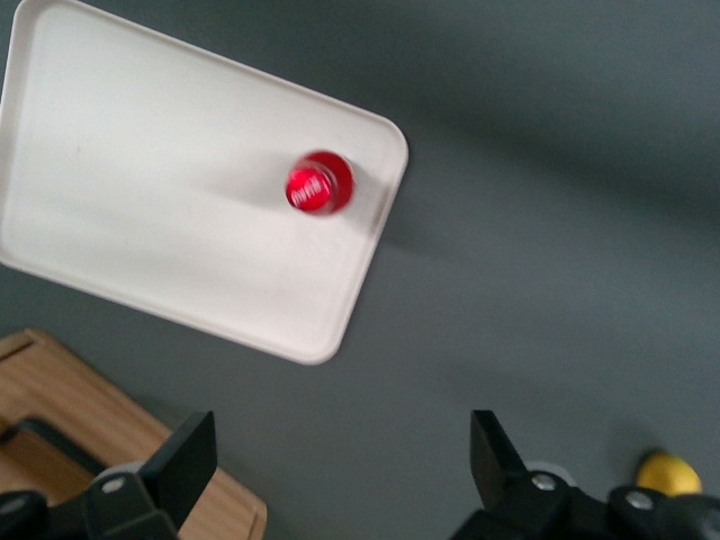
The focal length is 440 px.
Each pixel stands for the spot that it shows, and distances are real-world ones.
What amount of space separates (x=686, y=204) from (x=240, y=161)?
0.47m

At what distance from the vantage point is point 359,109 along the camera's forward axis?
42.0 centimetres

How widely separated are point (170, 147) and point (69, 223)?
0.13m

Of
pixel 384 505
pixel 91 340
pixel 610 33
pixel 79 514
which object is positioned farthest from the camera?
pixel 384 505

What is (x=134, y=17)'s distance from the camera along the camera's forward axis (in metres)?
0.40

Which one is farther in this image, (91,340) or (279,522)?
(279,522)

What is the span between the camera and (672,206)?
0.45 meters

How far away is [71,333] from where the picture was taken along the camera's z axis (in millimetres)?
470

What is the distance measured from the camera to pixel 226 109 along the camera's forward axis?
418mm

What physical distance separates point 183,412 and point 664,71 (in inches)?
24.44

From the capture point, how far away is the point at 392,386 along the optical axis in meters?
0.49

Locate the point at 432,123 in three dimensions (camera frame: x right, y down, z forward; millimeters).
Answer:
(66, -145, 427)

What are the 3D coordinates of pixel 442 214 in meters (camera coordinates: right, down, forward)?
(0.080, -0.058, 0.448)

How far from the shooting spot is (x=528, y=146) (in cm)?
43.4

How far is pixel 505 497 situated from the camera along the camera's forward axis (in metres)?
0.09

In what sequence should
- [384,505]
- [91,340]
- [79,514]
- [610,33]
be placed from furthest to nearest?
[384,505]
[91,340]
[610,33]
[79,514]

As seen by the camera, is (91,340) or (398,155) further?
(91,340)

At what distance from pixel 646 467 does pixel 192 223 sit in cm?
59.7

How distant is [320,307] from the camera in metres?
0.47

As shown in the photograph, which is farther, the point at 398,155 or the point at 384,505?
the point at 384,505

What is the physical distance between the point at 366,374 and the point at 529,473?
39.8 cm

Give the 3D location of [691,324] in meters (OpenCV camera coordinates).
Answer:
(0.368, 0.061, 0.484)

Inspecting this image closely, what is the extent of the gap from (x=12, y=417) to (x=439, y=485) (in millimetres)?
445
